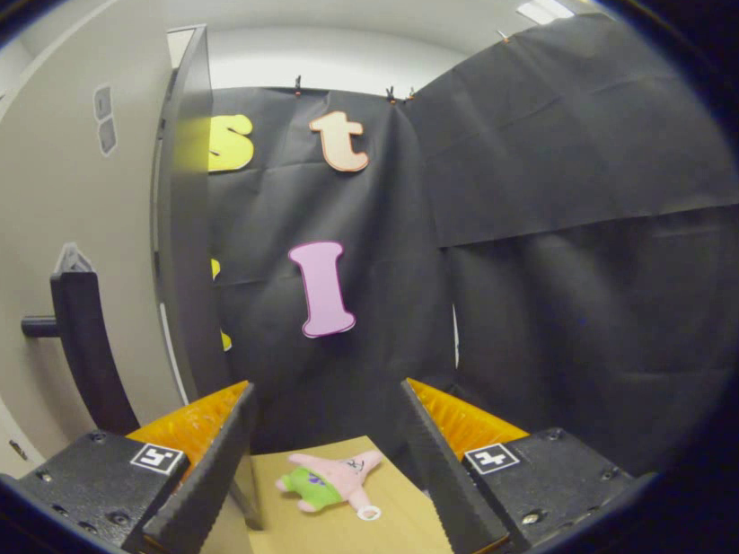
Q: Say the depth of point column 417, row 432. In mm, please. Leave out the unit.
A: 108
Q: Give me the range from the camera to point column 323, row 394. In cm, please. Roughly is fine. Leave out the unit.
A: 84
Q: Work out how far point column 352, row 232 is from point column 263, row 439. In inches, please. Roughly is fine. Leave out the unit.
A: 32
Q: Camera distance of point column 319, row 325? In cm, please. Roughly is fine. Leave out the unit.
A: 81
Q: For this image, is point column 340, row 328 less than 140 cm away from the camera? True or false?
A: True
